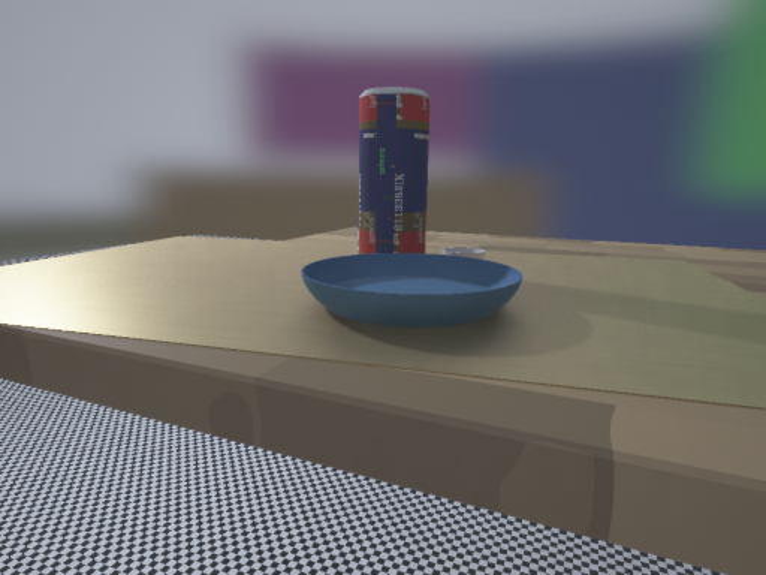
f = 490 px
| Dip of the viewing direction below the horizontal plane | 13 degrees |
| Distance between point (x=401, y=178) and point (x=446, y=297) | 15.0 cm |
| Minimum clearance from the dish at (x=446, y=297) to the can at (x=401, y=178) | 1.4 cm |
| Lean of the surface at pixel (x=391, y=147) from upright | 0 degrees |
